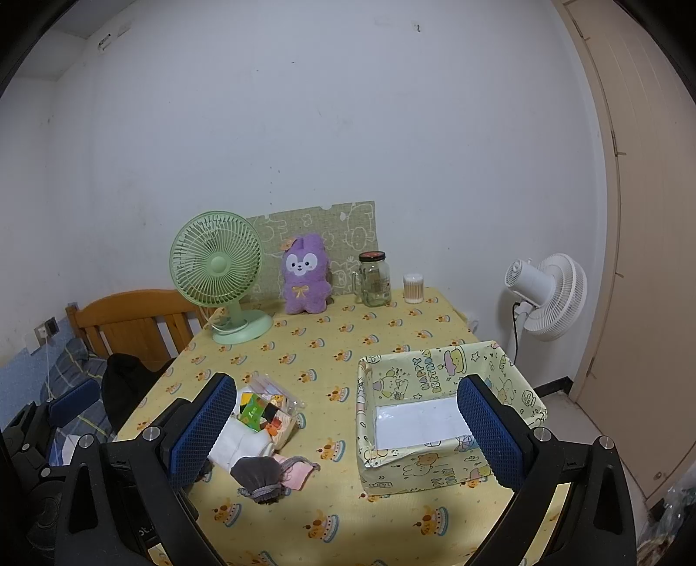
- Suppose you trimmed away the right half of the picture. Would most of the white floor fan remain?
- No
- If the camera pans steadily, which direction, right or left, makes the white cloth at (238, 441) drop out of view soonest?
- Right
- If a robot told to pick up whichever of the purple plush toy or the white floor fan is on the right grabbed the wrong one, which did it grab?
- The purple plush toy
